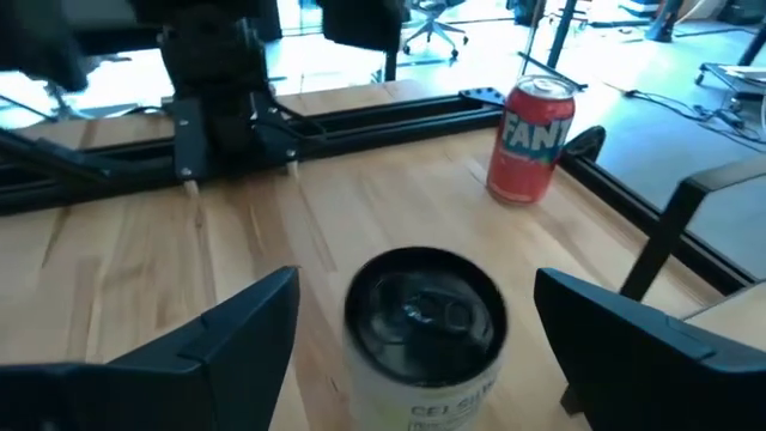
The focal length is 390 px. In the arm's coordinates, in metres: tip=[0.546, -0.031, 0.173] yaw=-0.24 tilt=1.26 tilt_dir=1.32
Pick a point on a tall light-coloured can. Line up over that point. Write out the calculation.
Tall light-coloured can: at (413, 366)
Spot straight below the gripper: (420, 328)
Offset right in the image ≈ -0.002 m
Offset up in the image ≈ -0.011 m
Image right, in the arm's axes = (cos(yaw), sin(yaw)) = (cos(-0.24), sin(-0.24)) = (0.971, -0.238)
Image up, in the arm's axes = (-sin(yaw), cos(yaw)) = (0.238, 0.971)
Move = offset right × image right + offset up × image up = -0.002 × (0.971, -0.238) + (-0.011) × (0.238, 0.971) = (-0.005, -0.010) m
Goal = tip + move = (0.546, -0.031) + (-0.005, -0.010) = (0.541, -0.041) m
Distance to move = √((-0.005)² + (-0.010)²) = 0.011 m
Lined up before the move (within 0.02 m)? 0.011 < 0.02, so yes
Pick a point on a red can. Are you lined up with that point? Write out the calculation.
Red can: at (539, 114)
Spot straight below the gripper: (420, 328)
Offset right in the image ≈ 0.124 m
Offset up in the image ≈ 0.254 m
Image right, in the arm's axes = (cos(yaw), sin(yaw)) = (cos(-0.24), sin(-0.24)) = (0.971, -0.238)
Image up, in the arm's axes = (-sin(yaw), cos(yaw)) = (0.238, 0.971)
Move = offset right × image right + offset up × image up = 0.124 × (0.971, -0.238) + 0.254 × (0.238, 0.971) = (0.181, 0.217) m
Goal = tip + move = (0.546, -0.031) + (0.181, 0.217) = (0.727, 0.186) m
Distance to move = √(0.181² + 0.217²) = 0.283 m
Lined up (within 0.02 m)? 0.283 ≥ 0.02, so no
